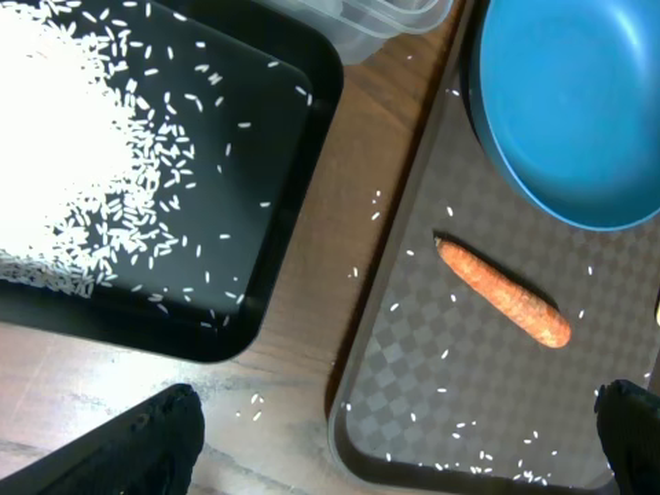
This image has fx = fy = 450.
**Question:** If the camera panned right, would the brown tray at column 520, row 385's distance from the centre of the view grow?
**Answer:** no

**Question:** If the camera rolled a full turn around its lens axis, which side of the image would the brown tray at column 520, row 385 be on, right or left?
**Answer:** right

**Question:** Compared with the right side of the image, does the left side show less or more of the orange carrot?
**Answer:** less

**Question:** Is the orange carrot's pixel x-coordinate greater than half the image width?
**Answer:** yes

